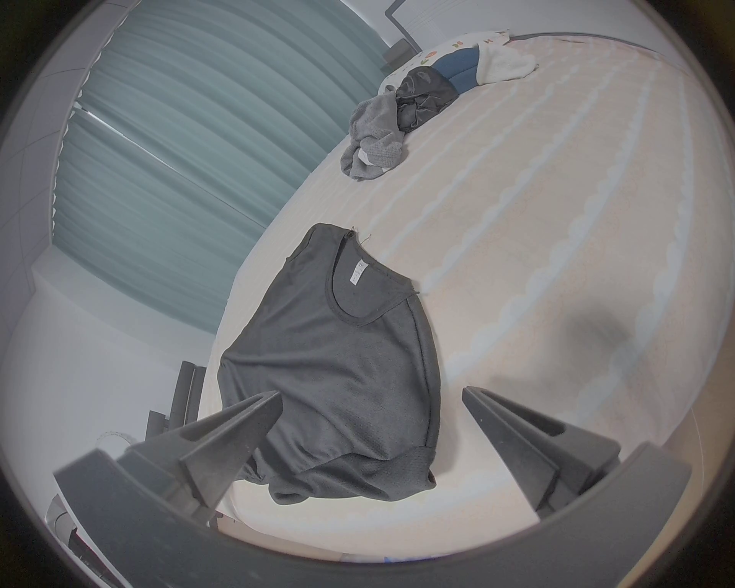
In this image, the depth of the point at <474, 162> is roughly 199 mm.
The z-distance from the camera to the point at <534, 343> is 101 mm.
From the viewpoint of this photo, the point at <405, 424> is 134 mm away.
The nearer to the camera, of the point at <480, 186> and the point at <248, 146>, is the point at <480, 186>.
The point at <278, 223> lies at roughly 906 mm from the camera.
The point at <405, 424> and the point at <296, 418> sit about 147 mm from each other.
